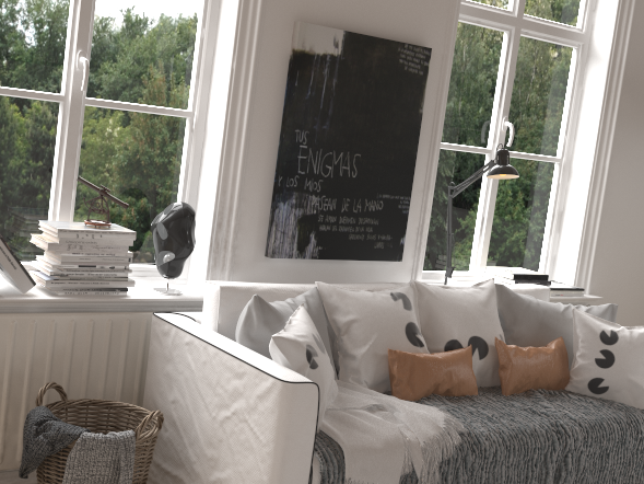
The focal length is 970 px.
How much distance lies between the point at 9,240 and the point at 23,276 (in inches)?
9.9

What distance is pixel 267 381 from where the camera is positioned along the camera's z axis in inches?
109

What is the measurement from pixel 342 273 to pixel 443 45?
107 cm

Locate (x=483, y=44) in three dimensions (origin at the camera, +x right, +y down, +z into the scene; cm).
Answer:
(76, -93, 457)

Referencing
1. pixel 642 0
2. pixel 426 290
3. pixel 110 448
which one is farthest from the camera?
pixel 642 0

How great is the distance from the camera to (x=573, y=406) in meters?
3.68

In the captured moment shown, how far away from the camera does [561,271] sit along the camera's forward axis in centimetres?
505

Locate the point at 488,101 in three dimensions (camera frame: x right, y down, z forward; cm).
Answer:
(80, -67, 465)

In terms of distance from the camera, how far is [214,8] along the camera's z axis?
144 inches

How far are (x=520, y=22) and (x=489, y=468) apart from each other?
232cm

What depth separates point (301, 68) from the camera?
3.68 m

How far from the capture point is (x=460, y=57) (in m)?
4.50

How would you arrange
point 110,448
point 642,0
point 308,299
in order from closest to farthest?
point 110,448, point 308,299, point 642,0

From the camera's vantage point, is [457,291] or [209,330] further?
[457,291]

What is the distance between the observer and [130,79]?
3.55 meters

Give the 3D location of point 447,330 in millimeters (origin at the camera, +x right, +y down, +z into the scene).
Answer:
(476, 333, 3693)

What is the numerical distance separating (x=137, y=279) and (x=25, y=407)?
671 mm

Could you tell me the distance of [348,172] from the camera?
12.8 feet

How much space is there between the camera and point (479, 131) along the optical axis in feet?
15.2

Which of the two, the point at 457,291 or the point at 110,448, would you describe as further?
the point at 457,291

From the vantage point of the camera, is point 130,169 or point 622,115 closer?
point 130,169

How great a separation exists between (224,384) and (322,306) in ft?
1.96

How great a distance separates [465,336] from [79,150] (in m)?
1.59
